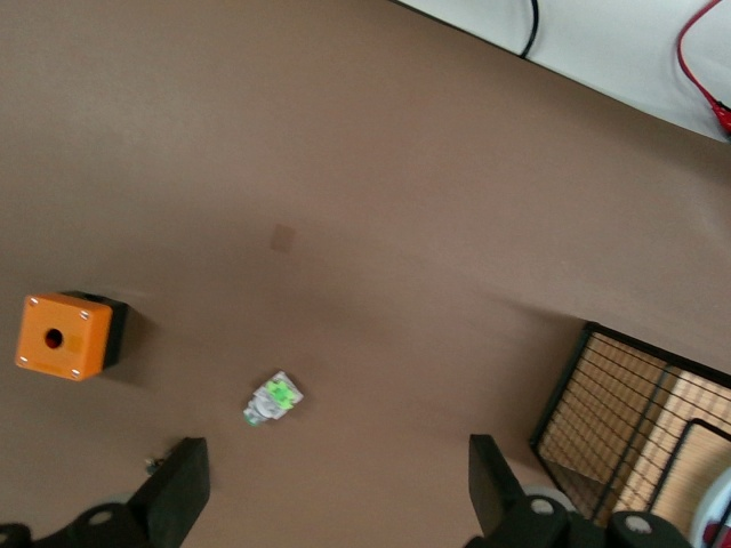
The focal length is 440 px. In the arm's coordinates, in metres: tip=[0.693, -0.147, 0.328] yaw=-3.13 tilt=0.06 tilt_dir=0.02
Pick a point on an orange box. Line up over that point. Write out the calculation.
Orange box: at (70, 339)
Where the gripper would land: (379, 307)
Error right in the image ≈ -0.320 m
Error up in the image ≈ -0.019 m
Image right, in the arm's axes = (cos(yaw), sin(yaw)) = (cos(-3.13), sin(-3.13)) = (-1.000, -0.012)
Image up, in the arm's axes = (-sin(yaw), cos(yaw)) = (0.012, -1.000)
Move = error right * image right + error up * image up = -0.320 * (-1.000, -0.012) + (-0.019) * (0.012, -1.000) = (0.320, 0.023) m
New position = tip + move = (0.693, -0.147) + (0.320, 0.023) = (1.013, -0.124) m
Length of the move = sqrt(0.320^2 + 0.023^2) = 0.321 m
Already lined up (within 0.02 m)? 0.321 >= 0.02, so no
